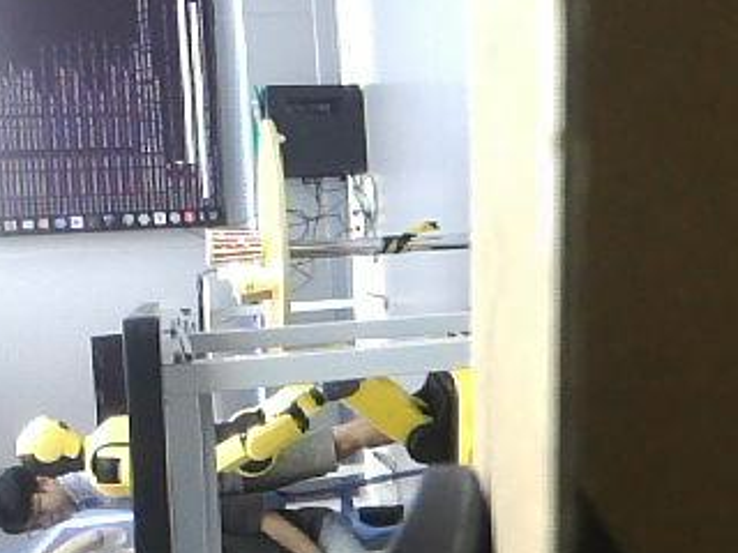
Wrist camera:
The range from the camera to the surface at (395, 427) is 285 centimeters.
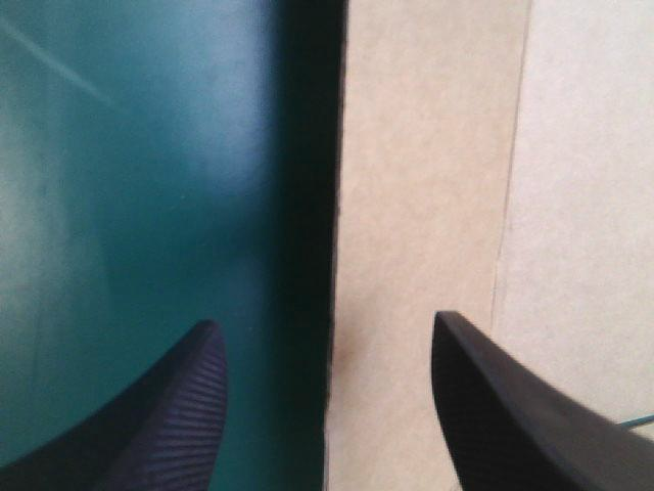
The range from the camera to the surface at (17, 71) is 15 centimeters.
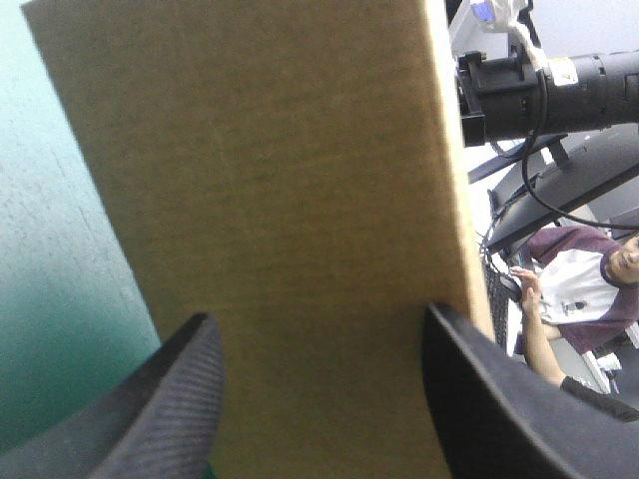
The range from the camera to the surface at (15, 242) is 36 centimeters.
